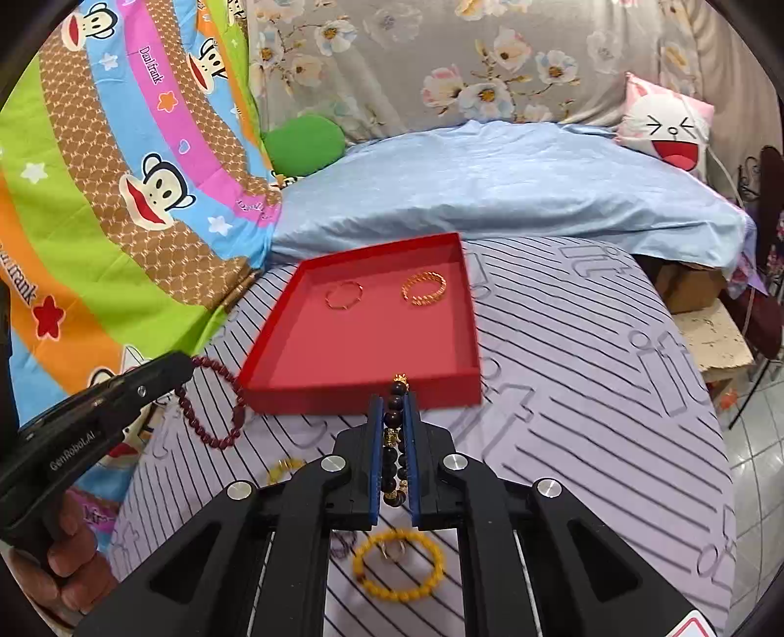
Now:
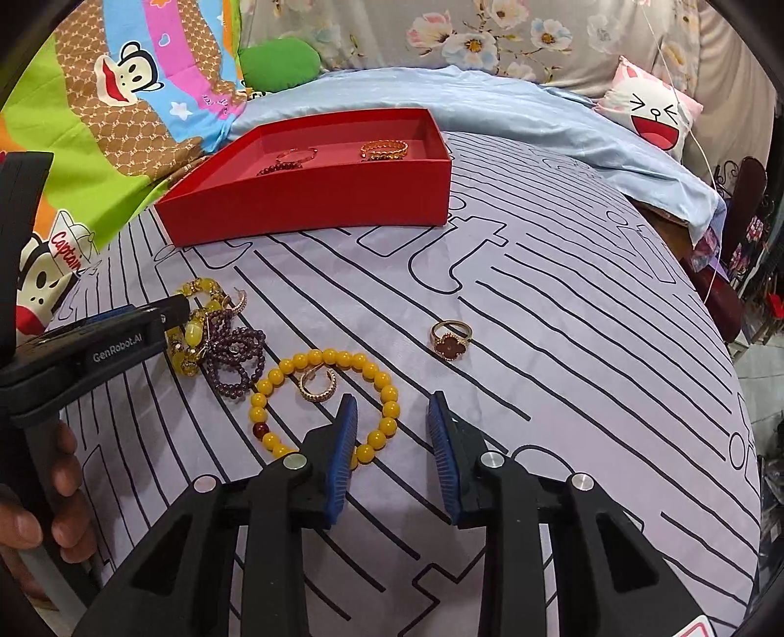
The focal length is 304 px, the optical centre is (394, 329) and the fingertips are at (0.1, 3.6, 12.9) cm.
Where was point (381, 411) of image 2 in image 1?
[434, 567]
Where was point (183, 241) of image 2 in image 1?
[264, 409]
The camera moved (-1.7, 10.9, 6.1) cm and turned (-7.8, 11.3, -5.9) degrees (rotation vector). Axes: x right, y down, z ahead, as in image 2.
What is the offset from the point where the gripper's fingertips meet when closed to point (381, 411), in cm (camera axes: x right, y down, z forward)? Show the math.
Match in image 1: (434, 567)
Lens distortion: too large to triangulate
Depth by eye ≈ 12.7 cm
Right of the camera = (x - centre x) · depth / focal length = (381 - 394) · 12.7 / 304 = -0.5 cm
Down from the camera = (y - centre y) · depth / focal length = (411 - 329) · 12.7 / 304 = 3.4 cm
From the fingertips = (right, down, depth) - fingertips = (-0.5, 3.4, 12.7) - (0.1, 3.6, 12.9) = (-0.6, -0.2, -0.2) cm
Is that point where the fingertips would close? yes
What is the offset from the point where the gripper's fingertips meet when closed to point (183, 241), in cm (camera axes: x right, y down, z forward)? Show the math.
Match in image 1: (264, 409)
Lens distortion: too large to triangulate
Depth by eye ≈ 21.2 cm
Right of the camera ≈ -18.4 cm
Down from the camera ≈ -7.7 cm
From the fingertips = (right, down, depth) - fingertips = (-18.4, -7.7, 21.2) - (0.1, 3.6, 12.9) = (-18.5, -11.3, 8.3) cm
Is that point where the fingertips would close? no
